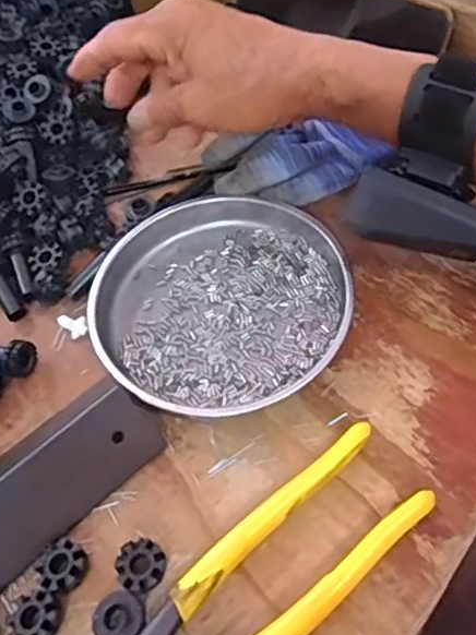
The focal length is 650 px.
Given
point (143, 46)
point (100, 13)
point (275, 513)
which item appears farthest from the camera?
point (100, 13)

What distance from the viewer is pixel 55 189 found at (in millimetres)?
386

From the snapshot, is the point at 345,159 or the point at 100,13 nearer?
the point at 345,159

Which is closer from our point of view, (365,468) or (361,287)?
(365,468)

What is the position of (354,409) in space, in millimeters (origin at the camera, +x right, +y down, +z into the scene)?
(56, 43, 315)

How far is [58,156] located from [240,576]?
0.26 m

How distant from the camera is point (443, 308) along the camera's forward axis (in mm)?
337

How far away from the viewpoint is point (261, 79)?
0.30 m

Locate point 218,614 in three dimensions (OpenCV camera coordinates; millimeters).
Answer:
(-6, 116, 279)

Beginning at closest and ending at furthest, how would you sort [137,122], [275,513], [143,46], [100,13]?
1. [275,513]
2. [143,46]
3. [137,122]
4. [100,13]

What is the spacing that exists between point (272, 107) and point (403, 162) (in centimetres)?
6.9

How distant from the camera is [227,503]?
0.985ft

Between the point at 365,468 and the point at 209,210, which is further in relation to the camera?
the point at 209,210

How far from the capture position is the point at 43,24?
441mm

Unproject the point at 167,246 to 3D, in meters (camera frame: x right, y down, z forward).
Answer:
(-0.040, -0.042, 0.378)

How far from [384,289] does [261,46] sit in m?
0.14

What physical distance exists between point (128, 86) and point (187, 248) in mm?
101

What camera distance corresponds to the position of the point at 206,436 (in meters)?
0.32

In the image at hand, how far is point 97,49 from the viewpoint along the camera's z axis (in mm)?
334

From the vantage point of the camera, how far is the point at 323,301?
13.52 inches

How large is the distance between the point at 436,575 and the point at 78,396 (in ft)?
0.60

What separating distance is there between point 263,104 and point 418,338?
14.1 cm

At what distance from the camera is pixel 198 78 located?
0.996 feet
